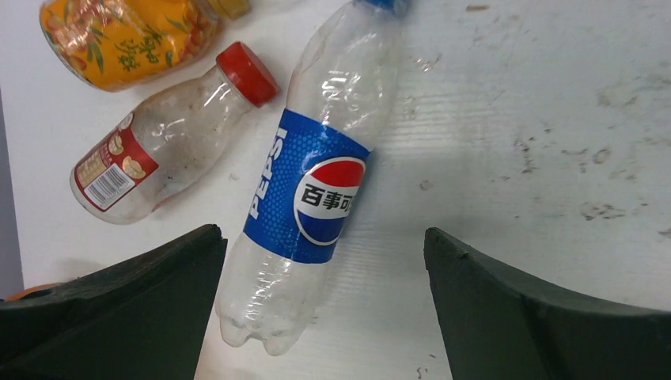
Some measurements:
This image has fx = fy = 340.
Is the gap between the fingertips and the label located at x=315, y=165 smaller than 4 inches? Answer yes or no.
yes
Is the blue-capped bottle located at x=334, y=122 on the gripper's line, within 0.7 inches? Answer yes or no.
yes
Hey, is the orange bottle located at x=119, y=39 within 15 inches of your fingertips right now? Answer yes or no.
yes
Quick check: fingertips to the blue-capped bottle located at x=334, y=122, along the approach axis, how far? Use inches. A rough figure will do.
3 inches
